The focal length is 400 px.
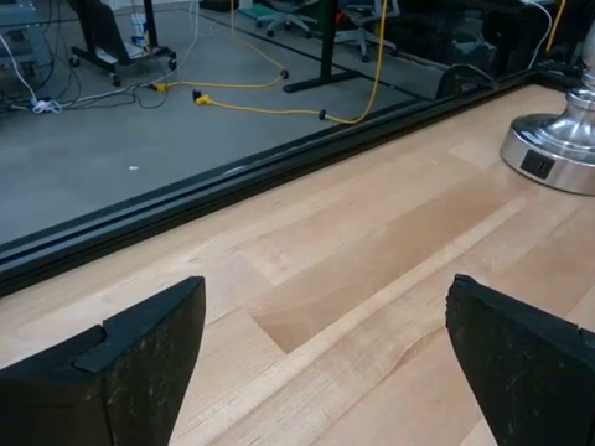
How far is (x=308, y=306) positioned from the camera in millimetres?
274

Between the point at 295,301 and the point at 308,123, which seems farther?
the point at 308,123

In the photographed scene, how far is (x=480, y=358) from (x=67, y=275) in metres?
0.281

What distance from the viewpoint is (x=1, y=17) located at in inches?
77.93

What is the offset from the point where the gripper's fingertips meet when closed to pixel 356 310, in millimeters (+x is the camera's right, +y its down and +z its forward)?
(32, 40, 166)

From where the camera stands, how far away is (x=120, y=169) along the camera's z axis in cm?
188.5

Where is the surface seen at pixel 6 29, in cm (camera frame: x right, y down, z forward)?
(-150.9, -100.7, 204.4)

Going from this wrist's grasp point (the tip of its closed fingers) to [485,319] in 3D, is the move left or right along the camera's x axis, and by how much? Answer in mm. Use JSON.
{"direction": "right", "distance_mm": 32}

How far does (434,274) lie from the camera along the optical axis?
307 mm

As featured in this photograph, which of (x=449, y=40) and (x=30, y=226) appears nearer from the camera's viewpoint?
(x=30, y=226)

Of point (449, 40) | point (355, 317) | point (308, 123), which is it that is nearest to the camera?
point (355, 317)

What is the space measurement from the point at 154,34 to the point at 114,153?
1.285m

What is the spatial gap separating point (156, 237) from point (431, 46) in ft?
12.237

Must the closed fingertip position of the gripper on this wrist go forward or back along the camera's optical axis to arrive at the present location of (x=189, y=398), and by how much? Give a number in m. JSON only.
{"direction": "forward", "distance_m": 0.110}

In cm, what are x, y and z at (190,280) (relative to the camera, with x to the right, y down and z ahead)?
(-2.7, 1.4, 10.0)

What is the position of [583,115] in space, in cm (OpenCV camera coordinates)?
(29.2, -11.0, 41.2)

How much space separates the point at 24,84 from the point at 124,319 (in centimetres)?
304.5

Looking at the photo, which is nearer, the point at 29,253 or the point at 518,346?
the point at 518,346

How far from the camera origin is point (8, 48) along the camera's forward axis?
2222mm

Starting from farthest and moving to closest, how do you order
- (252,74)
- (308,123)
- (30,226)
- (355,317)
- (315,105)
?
(252,74) → (315,105) → (308,123) → (30,226) → (355,317)

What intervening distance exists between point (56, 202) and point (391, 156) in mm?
1647

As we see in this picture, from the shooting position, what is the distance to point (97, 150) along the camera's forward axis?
200.0 centimetres

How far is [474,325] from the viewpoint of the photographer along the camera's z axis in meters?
0.092

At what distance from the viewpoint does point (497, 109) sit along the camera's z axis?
0.572 meters

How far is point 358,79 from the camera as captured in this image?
3.030 metres

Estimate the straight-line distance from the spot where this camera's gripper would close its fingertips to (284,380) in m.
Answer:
0.141

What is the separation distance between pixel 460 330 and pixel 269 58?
347.4 cm
